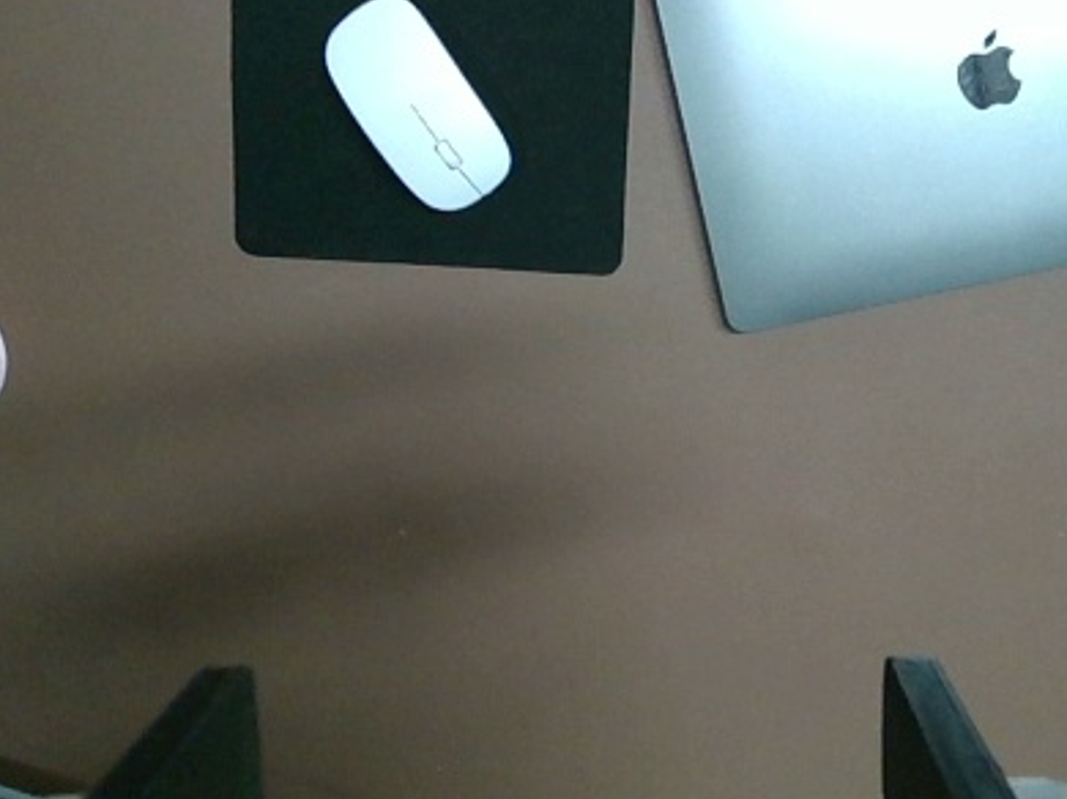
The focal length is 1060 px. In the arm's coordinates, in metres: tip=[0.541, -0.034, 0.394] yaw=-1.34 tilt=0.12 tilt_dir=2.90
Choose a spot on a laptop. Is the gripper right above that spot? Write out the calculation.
Laptop: pixel (997, 61)
Spot straight below the gripper: (665, 256)
Gap right in the image ~ 0.166 m
Gap up in the image ~ 0.096 m
Image right, in the arm's axes = (cos(yaw), sin(yaw)) = (cos(-1.34), sin(-1.34)) = (0.229, -0.973)
Image up, in the arm's axes = (-sin(yaw), cos(yaw)) = (0.973, 0.229)
Move = gap right * image right + gap up * image up = 0.166 * (0.229, -0.973) + 0.096 * (0.973, 0.229) = (0.131, -0.140) m
Target = tip + move = (0.541, -0.034) + (0.131, -0.140) = (0.672, -0.174) m
Distance to move = sqrt(0.131**2 + (-0.140)**2) = 0.192 m
Lined up (within 0.02 m)? 0.192 >= 0.02, so no
